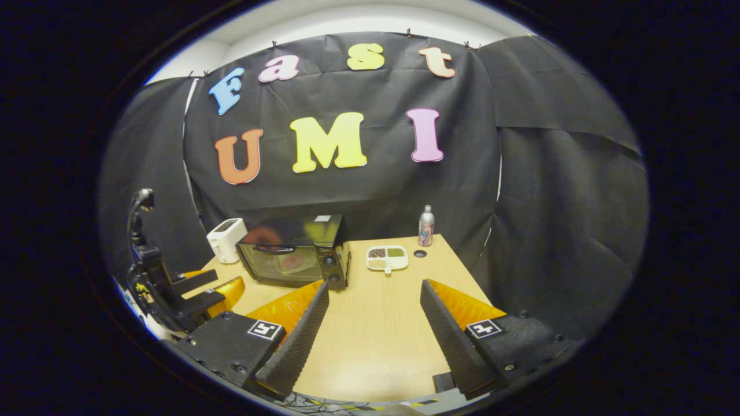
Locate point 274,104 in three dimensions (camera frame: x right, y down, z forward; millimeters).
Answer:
(-492, -623, 689)

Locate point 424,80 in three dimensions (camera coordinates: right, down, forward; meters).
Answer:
(0.282, -0.791, 0.703)

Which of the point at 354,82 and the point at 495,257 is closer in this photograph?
the point at 354,82

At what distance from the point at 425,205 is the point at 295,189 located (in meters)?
0.66

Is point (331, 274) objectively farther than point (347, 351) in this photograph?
Yes

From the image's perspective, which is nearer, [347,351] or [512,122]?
[347,351]

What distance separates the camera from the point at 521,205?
0.71 metres

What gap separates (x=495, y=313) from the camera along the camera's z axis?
7.6cm

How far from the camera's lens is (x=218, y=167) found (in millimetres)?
763

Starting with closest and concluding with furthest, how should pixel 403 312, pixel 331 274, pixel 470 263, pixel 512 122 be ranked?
1. pixel 403 312
2. pixel 331 274
3. pixel 512 122
4. pixel 470 263

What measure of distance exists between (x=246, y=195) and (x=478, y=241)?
139.6 cm

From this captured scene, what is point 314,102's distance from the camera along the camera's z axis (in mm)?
724

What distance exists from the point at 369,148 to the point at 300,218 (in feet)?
1.55

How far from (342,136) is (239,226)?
701 mm

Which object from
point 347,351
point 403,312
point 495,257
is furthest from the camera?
point 495,257

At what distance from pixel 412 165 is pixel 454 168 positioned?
0.23 meters

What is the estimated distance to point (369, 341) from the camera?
0.34 metres

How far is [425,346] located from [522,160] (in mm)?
980

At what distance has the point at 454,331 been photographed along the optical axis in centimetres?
6.9

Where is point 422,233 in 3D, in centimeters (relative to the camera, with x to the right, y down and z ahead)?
(21.5, 9.7, 75.1)

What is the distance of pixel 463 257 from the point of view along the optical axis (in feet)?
3.41

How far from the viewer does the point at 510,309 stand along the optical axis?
0.69 meters

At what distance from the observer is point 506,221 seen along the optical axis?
82.7 centimetres
